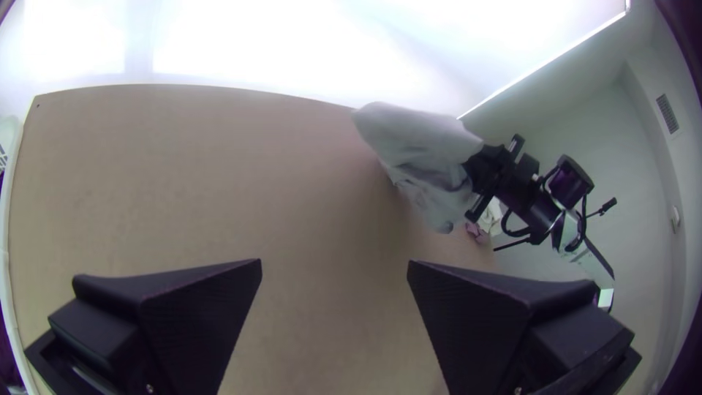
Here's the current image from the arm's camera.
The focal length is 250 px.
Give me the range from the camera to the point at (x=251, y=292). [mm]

98

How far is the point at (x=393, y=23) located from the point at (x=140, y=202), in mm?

720

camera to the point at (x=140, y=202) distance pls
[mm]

257

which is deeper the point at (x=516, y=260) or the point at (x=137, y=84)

point at (x=516, y=260)

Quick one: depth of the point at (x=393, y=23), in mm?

560

